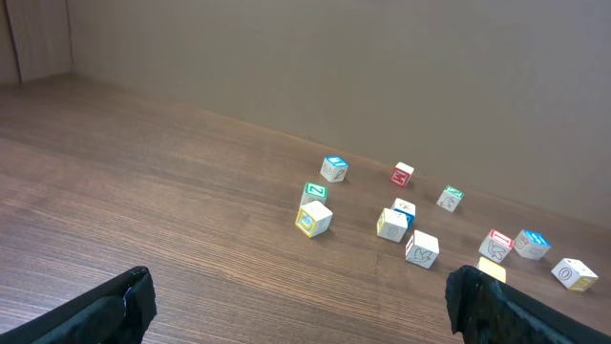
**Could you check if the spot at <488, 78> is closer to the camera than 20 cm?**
no

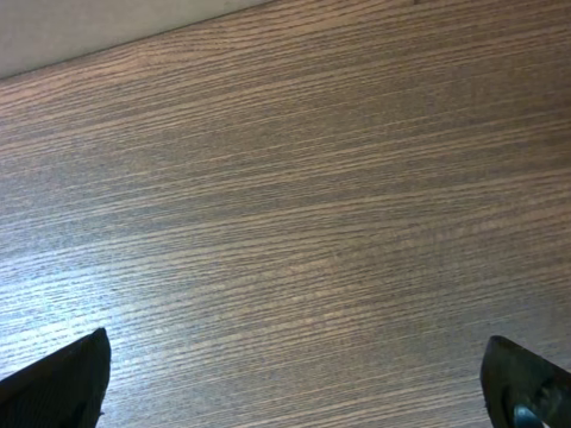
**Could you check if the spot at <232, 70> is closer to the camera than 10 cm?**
no

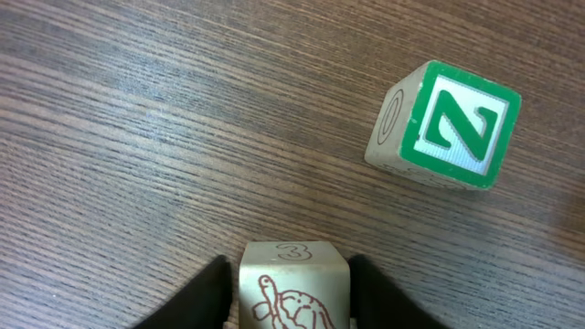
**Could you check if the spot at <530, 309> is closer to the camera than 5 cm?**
no

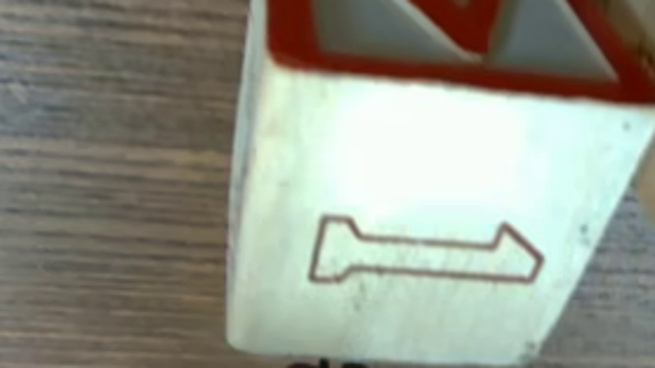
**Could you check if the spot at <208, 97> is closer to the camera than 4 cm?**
no

